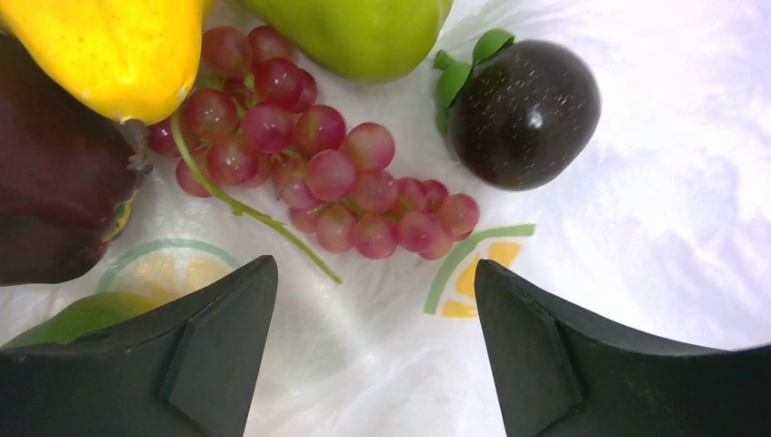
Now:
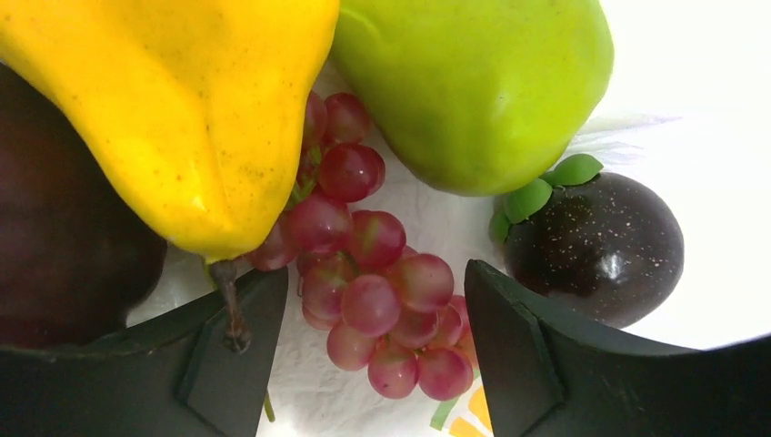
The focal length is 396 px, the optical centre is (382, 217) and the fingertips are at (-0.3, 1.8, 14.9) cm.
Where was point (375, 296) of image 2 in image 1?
[328, 162]
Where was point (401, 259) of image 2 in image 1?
[346, 138]
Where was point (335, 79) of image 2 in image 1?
[252, 19]
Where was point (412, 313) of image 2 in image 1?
[366, 173]
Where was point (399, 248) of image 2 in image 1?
[342, 132]
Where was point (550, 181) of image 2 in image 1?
[470, 61]
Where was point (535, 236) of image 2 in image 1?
[461, 109]
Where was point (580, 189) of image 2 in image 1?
[493, 58]
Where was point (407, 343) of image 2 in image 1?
[374, 206]
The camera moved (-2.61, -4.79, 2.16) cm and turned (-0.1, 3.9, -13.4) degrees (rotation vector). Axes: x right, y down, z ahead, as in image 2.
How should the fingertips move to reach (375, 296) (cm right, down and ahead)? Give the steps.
Same point in image 1: (328, 162)
Lens distortion: small
With the camera's turn undone = (328, 162) rotated by (0.1, -3.9, 13.4) degrees = (315, 146)
Parallax in y = 146 - 296 = -150 px
Pixels from centre = 146 - 217 = -71 px
Depth = (focal length * move down - pixels from centre * move ahead) / parallax = (396 * (-4.79) - (-71) * 2.16) / (-150) = (-1896.84 - (-153.36)) / (-150) = -1743.48 / (-150) = 11.6 cm
Right of the camera = (x - centre x) * depth / focal length = (375 - 382) * 11.6 / 396 = -0.2 cm
Down from the camera = (y - centre y) * depth / focal length = (296 - 217) * 11.6 / 396 = 2.3 cm
From the fingertips = (right, down, depth) - fingertips = (-0.2, 2.3, 11.6) - (-0.3, 1.8, 14.9) = (0.1, 0.5, -3.3) cm
Between the fingers? no
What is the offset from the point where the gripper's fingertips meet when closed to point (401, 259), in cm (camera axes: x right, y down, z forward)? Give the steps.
Same point in image 1: (346, 138)
Lens distortion: small
With the camera's turn undone = (346, 138) rotated by (0.1, -3.9, 13.4) degrees = (338, 127)
Parallax in y = 127 - 259 = -132 px
Pixels from centre = 127 - 217 = -90 px
Depth = (focal length * move down - pixels from centre * move ahead) / parallax = (396 * (-4.79) - (-90) * 2.16) / (-132) = (-1896.84 - (-194.4)) / (-132) = -1702.44 / (-132) = 12.9 cm
Right of the camera = (x - centre x) * depth / focal length = (401 - 382) * 12.9 / 396 = 0.6 cm
Down from the camera = (y - centre y) * depth / focal length = (259 - 217) * 12.9 / 396 = 1.4 cm
From the fingertips = (right, down, depth) - fingertips = (0.6, 1.4, 12.9) - (-0.3, 1.8, 14.9) = (0.9, -0.4, -2.0) cm
Between the fingers? maybe
